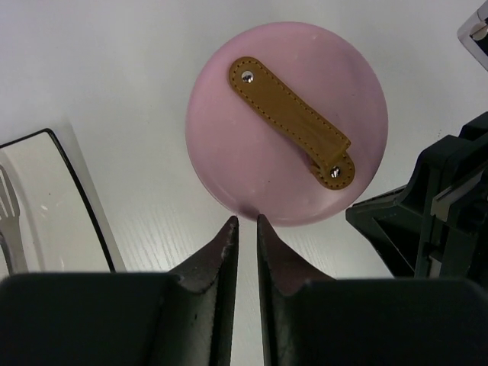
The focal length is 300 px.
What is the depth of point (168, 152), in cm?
29.9
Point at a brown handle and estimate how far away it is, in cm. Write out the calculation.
Location: (293, 123)
Edge pixels: (239, 59), (352, 181)
Span in the image = √((352 − 239)² + (181 − 59)²) = 166 px
Real span ≈ 8.1 cm
Distance = focal length × real span / span in the image = 300 × 8.1 / 166 = 14.6 cm
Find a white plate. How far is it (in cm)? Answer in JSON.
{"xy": [38, 191], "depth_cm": 27.6}
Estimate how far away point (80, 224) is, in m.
0.282
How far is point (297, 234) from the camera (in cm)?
31.4
